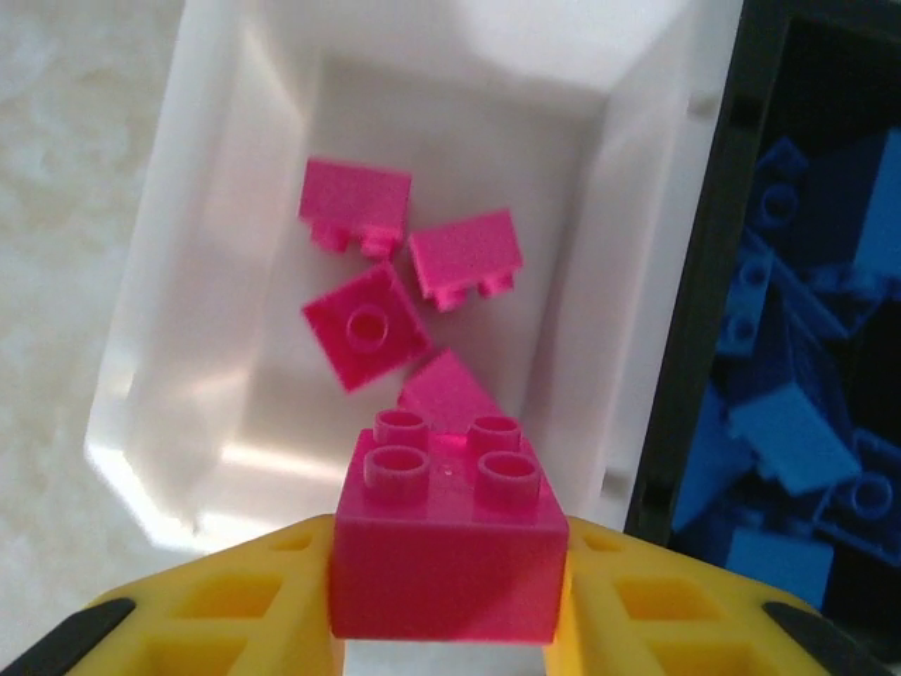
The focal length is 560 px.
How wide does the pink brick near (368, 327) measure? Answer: 3.1cm
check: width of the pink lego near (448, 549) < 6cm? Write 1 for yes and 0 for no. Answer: 1
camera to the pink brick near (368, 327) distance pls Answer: 17.6cm
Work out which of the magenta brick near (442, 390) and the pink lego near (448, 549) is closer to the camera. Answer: the pink lego
